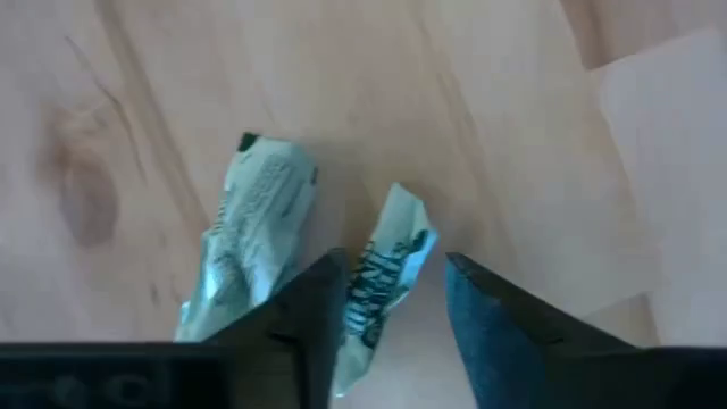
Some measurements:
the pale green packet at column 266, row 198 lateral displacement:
left 0.033 m
